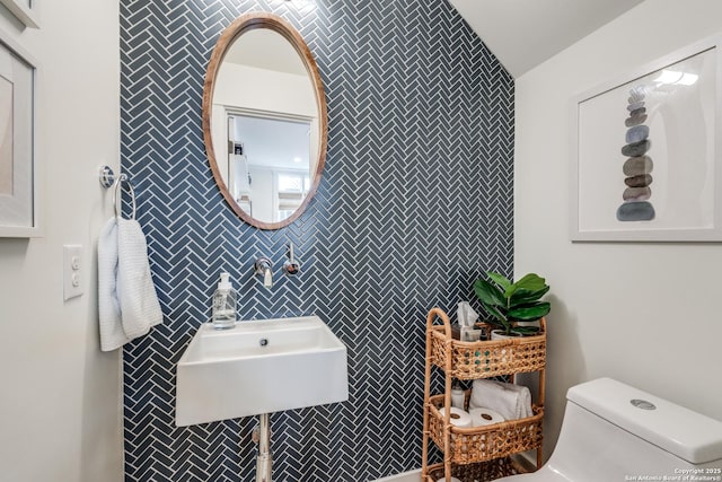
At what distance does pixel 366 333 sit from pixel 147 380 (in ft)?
2.85

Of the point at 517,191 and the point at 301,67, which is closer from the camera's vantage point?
the point at 301,67

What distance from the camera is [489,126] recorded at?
1717 millimetres

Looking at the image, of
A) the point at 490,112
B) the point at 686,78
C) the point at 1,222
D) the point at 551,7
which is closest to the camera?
the point at 1,222

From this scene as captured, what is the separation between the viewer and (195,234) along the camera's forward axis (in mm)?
1290

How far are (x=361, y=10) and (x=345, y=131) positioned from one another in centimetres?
56

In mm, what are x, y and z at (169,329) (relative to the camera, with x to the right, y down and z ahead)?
(-729, 336, 1264)

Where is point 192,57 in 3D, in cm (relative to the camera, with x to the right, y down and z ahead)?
(-65, -71, 128)

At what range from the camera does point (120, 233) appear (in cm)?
106

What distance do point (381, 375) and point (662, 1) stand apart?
175cm

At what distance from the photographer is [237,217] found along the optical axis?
4.40ft

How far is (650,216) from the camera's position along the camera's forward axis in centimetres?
114

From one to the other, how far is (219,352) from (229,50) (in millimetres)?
1191

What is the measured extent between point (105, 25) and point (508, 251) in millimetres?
1925

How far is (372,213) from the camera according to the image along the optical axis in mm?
1517

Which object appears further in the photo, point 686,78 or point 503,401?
point 503,401

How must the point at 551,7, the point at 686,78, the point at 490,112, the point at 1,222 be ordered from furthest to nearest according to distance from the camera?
the point at 490,112 → the point at 551,7 → the point at 686,78 → the point at 1,222

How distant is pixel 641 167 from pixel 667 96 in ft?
0.76

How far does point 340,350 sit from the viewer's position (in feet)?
3.47

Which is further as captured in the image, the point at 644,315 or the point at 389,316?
the point at 389,316

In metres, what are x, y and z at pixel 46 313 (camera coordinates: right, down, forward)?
(-0.75, 0.17, 0.79)

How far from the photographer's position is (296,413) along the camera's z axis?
140cm

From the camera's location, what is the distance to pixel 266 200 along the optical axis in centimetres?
138
